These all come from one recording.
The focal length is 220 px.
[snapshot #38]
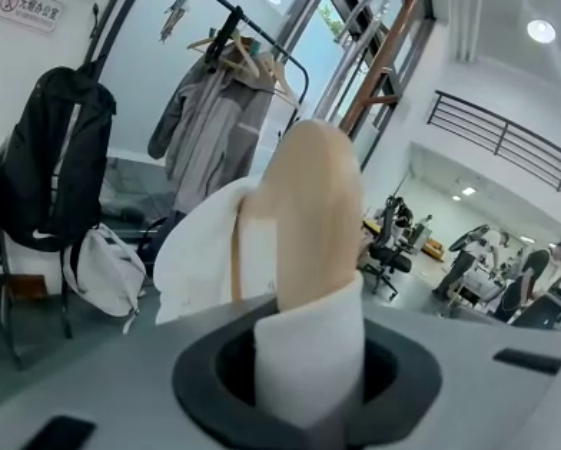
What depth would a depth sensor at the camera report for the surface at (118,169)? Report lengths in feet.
3.8

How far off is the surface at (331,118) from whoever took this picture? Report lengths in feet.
6.5

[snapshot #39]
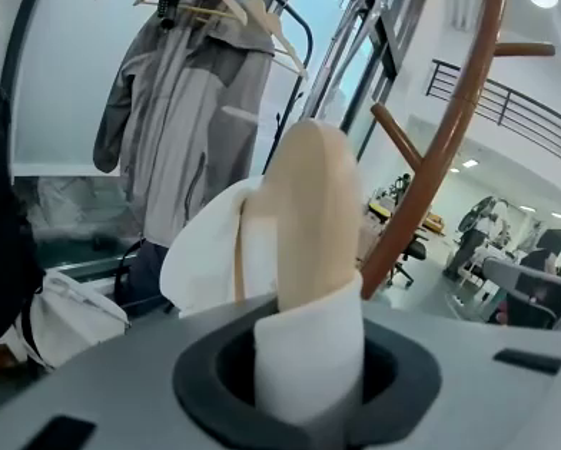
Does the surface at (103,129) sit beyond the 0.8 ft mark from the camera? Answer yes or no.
yes

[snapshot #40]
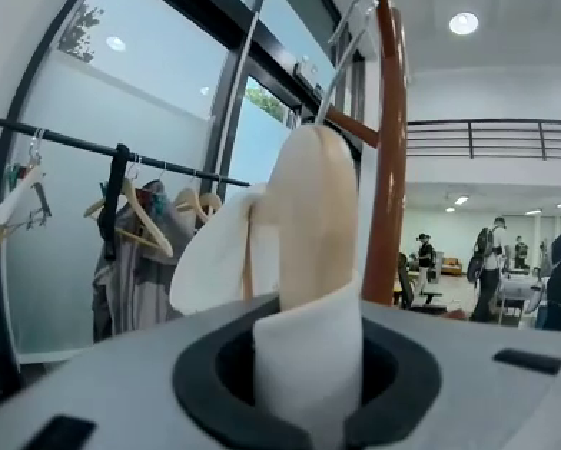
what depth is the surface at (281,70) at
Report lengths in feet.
4.6

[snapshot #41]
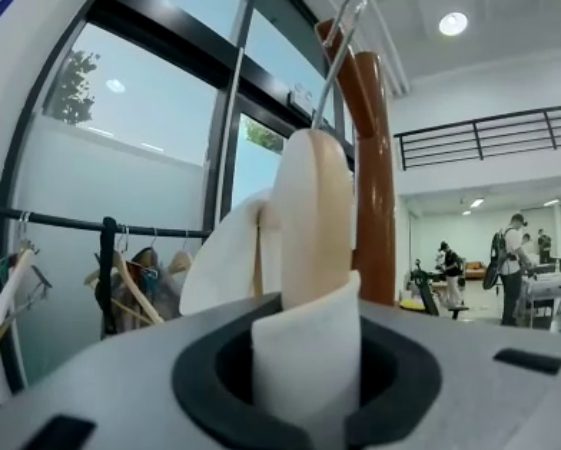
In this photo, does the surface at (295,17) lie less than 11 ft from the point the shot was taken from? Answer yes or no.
yes

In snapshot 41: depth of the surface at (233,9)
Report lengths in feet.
3.9

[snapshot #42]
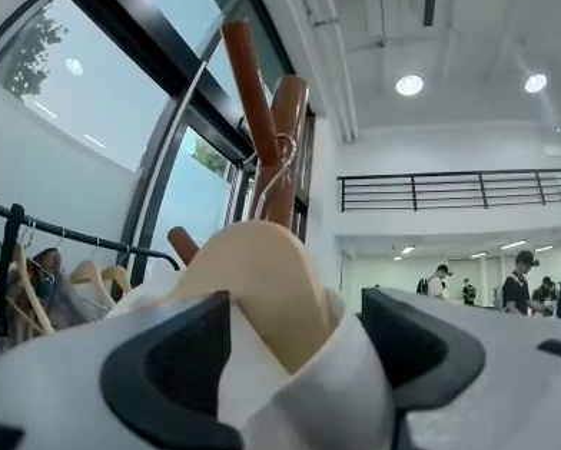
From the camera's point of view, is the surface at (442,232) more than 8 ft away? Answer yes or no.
yes

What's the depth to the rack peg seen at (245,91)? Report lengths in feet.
0.4

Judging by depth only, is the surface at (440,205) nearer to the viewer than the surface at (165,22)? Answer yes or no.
no

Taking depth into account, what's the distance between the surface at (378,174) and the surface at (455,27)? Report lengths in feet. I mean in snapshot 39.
12.6

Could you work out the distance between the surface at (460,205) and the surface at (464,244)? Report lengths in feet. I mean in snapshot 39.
9.8

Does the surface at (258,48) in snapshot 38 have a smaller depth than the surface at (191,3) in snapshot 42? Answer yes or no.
yes

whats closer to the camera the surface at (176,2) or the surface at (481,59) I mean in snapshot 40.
surface at (176,2)

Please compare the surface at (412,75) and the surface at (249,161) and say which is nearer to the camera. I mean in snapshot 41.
surface at (249,161)

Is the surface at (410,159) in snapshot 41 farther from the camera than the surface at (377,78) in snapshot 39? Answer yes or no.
yes

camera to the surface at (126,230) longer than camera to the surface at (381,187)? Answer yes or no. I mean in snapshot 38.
no

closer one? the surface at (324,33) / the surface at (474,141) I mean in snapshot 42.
surface at (324,33)

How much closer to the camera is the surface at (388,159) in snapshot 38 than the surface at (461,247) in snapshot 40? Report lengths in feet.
6.0

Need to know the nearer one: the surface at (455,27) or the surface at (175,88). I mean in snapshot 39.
surface at (175,88)

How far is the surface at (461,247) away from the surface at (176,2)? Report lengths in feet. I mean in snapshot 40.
24.7

